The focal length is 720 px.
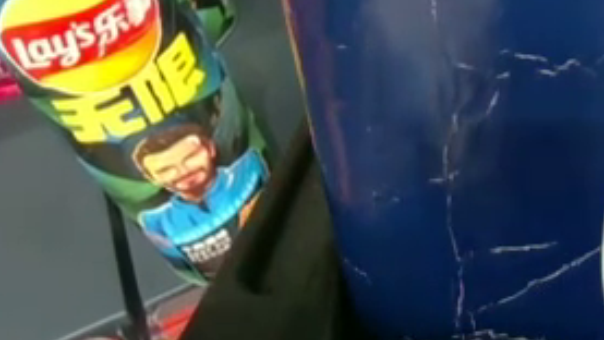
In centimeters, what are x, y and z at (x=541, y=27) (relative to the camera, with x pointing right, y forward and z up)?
(1.7, 4.8, 1.0)

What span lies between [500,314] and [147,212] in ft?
0.809

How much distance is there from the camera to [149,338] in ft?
1.177

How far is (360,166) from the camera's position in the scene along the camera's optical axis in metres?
0.061

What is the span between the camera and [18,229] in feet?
1.316

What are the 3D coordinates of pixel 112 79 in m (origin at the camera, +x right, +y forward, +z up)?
(-0.057, 0.235, 0.028)

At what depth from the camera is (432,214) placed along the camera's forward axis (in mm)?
59

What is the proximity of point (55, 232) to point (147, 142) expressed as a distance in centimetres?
15.6

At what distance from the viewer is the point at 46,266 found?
384 mm

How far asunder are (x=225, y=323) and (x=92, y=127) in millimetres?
193

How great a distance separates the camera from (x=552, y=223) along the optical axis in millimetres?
55

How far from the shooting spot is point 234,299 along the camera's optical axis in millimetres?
71

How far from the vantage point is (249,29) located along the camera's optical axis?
1.445ft

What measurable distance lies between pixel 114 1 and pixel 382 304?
0.572 feet

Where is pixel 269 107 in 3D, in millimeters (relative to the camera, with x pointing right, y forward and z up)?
(-17, 398, 34)

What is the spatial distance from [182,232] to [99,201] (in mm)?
108

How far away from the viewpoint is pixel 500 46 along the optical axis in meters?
0.050
